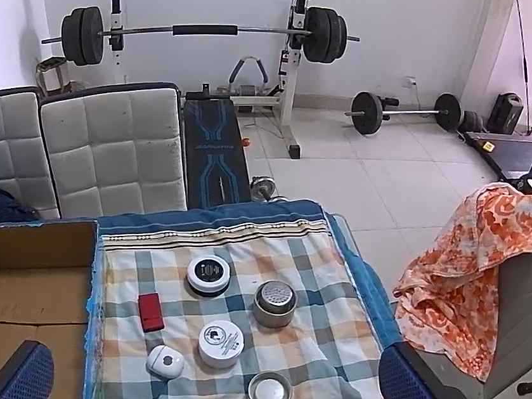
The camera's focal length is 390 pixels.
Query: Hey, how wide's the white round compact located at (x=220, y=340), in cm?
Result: Probably around 6.9cm.
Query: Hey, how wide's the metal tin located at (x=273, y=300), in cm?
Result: Probably around 6.6cm.
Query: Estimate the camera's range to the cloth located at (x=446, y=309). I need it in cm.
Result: Maybe 95.5cm.
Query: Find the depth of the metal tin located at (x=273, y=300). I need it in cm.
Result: Looks like 60.2cm.
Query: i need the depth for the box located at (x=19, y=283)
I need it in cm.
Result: I'd say 65.1cm.
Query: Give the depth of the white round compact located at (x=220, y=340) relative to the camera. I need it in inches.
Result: Approximately 22.4in.
